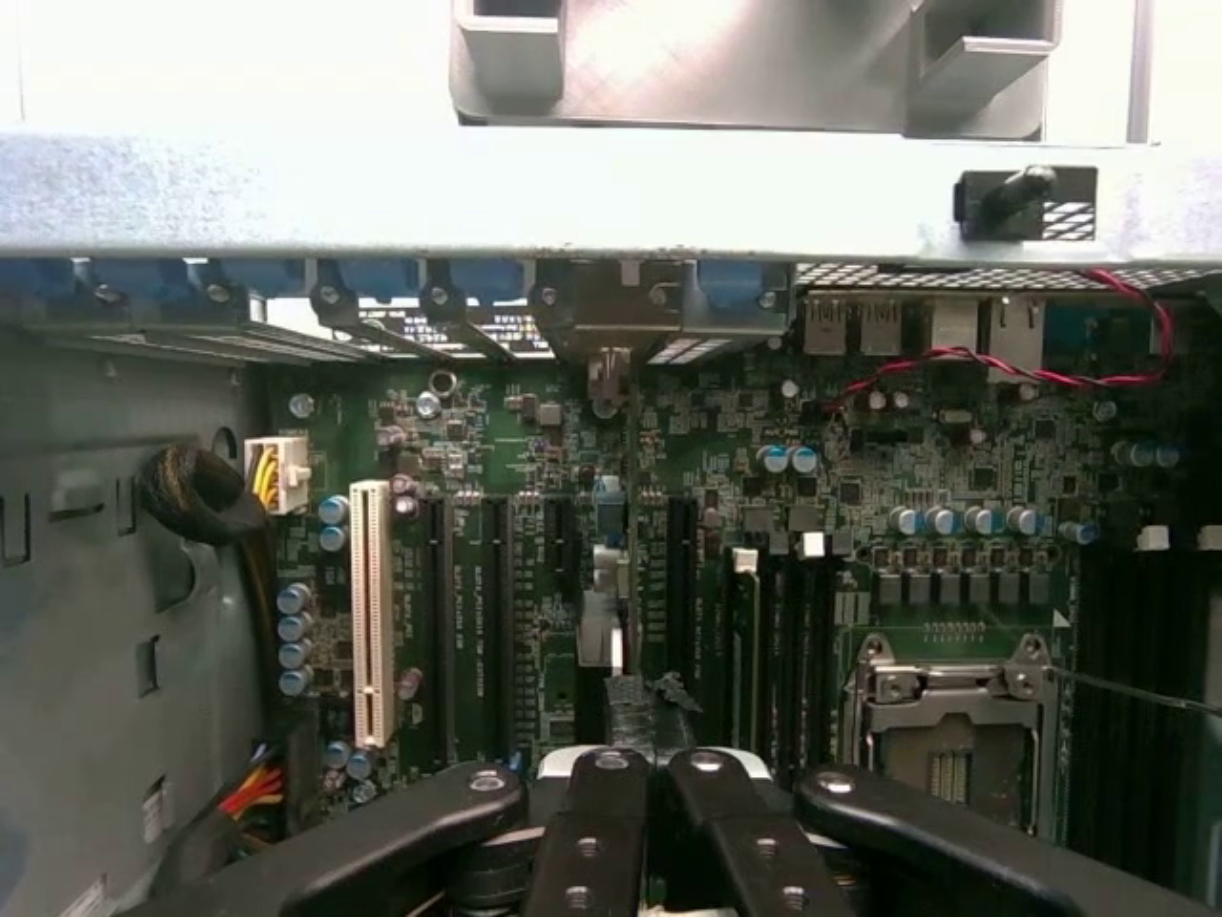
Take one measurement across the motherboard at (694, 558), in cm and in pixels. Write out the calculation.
Actual size ~ 27.3 cm
Opposite edges: (279, 544), (1077, 571)
Apparent size = sqrt((1077 - 279)**2 + (571 - 544)**2) = 798 px
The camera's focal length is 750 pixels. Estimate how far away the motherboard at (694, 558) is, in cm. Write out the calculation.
Distance = focal length * actual size / apparent size = 750 * 27.3 / 798 = 25.7 cm
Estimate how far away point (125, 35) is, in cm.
25.7
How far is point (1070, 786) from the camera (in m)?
0.263
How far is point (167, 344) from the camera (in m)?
0.167
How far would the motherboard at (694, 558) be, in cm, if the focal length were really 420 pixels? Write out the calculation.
Distance = focal length * actual size / apparent size = 420 * 27.3 / 798 = 14.4 cm
